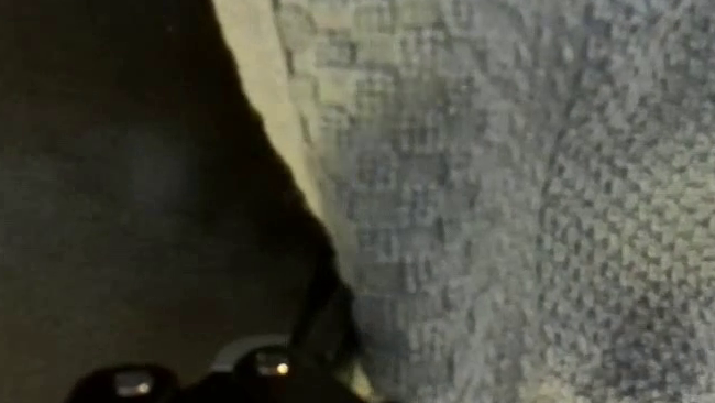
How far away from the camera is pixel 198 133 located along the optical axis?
0.14 meters

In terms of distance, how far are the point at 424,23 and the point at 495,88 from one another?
1.9 cm

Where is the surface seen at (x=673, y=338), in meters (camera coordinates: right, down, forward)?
(0.069, 0.030, 0.172)

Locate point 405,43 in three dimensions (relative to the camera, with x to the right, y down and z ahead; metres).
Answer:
(0.008, -0.026, 0.136)

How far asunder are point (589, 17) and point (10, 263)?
113 millimetres

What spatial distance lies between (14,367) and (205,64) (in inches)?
2.63

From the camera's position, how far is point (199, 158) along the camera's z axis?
0.479 feet

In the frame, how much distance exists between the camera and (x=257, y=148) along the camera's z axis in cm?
14.7

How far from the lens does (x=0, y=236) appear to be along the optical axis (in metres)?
0.14

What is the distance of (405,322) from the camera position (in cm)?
15.0

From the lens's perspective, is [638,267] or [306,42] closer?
[306,42]

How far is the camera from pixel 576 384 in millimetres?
174

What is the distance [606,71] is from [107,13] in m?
0.09

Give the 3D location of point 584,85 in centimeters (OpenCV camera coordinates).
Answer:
(4.3, -2.2, 15.1)

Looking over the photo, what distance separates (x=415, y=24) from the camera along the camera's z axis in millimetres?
135

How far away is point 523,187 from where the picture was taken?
0.15 m

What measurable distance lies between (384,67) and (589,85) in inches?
1.67

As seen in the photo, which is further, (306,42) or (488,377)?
(488,377)

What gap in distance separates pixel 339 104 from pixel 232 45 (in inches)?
0.78

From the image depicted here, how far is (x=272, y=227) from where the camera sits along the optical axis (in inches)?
6.00
